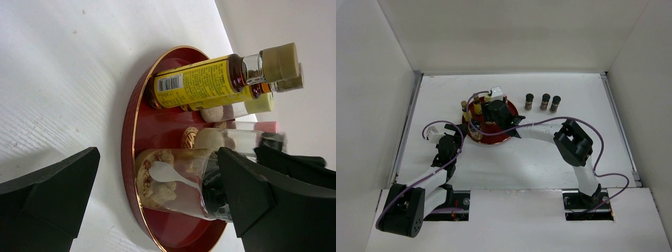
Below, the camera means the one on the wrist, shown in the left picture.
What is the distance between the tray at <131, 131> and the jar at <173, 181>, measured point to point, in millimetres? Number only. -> 61
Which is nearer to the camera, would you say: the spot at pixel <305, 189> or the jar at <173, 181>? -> spot at pixel <305, 189>
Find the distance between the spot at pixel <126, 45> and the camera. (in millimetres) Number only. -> 229
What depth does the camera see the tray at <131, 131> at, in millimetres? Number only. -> 195
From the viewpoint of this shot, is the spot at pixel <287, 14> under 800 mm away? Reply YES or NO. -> YES
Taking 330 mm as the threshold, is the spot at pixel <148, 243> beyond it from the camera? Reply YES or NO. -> NO
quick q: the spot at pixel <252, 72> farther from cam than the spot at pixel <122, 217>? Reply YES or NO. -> NO
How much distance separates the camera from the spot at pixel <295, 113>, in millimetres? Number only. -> 631
